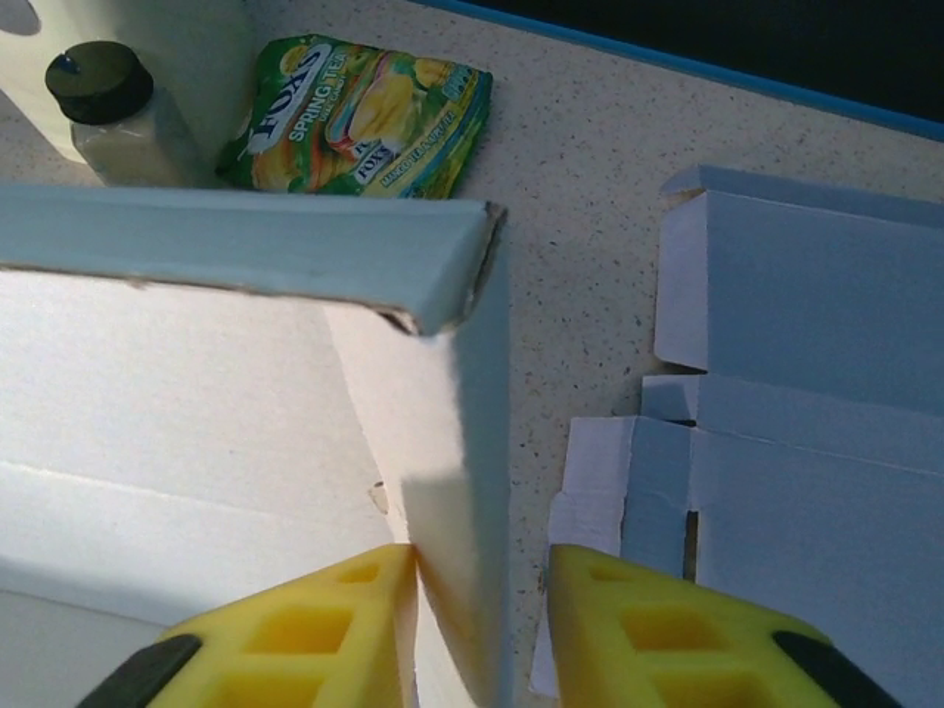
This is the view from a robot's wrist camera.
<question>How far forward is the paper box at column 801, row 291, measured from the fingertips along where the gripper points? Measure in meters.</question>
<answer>~0.237 m</answer>
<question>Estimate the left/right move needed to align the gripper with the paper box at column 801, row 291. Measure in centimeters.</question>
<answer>right by 18.1 cm</answer>
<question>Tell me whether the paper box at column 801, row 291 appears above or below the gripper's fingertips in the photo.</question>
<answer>above</answer>
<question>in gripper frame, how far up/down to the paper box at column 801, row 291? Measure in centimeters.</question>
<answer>down by 3.5 cm</answer>
